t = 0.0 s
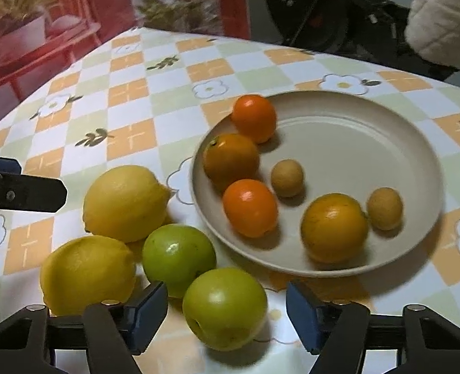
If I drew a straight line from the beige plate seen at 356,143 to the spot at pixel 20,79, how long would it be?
~0.95 m.
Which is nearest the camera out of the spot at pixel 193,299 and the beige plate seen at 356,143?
The spot at pixel 193,299.
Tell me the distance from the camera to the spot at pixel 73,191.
~0.31 m.
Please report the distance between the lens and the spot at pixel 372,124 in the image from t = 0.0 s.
~0.29 m.
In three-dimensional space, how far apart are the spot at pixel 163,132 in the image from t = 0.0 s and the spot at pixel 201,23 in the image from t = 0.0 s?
~0.85 m.
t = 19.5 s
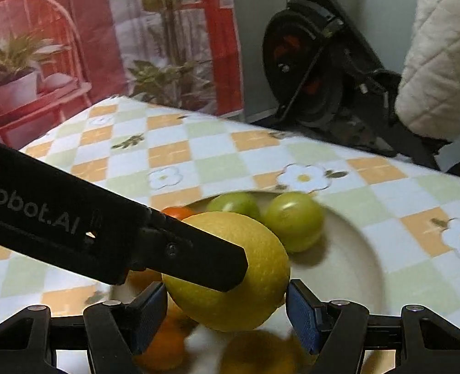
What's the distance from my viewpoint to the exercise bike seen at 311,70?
~1.16 m.
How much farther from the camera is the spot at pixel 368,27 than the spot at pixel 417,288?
~0.95 m.
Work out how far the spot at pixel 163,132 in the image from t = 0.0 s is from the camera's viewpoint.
~0.35 m.
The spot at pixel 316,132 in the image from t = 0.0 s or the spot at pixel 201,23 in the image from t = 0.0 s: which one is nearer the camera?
The spot at pixel 316,132 in the image from t = 0.0 s.
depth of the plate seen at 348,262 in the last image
~0.24 m.
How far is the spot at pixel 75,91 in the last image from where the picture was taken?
~0.92 m.
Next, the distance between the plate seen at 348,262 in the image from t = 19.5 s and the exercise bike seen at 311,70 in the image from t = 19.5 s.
~1.06 m.
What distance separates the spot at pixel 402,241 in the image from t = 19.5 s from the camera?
~0.27 m.
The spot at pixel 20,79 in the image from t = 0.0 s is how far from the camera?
~0.83 m.
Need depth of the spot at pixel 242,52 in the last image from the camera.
~1.42 m.
